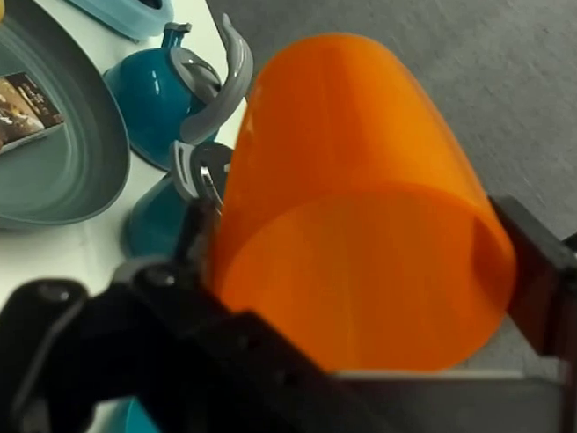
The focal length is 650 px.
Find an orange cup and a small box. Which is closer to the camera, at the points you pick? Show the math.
Orange cup: pixel (353, 124), depth: about 15.8 cm
Small box: pixel (4, 112), depth: about 42.4 cm
Compare the depths: 15.8 < 42.4
Closer to the camera: orange cup
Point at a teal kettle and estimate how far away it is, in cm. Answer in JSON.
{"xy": [156, 103], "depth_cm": 57.3}
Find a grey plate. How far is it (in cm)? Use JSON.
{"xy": [44, 187], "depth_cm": 43.5}
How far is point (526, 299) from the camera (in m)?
0.139
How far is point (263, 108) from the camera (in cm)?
18.2
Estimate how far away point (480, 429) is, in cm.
8.5
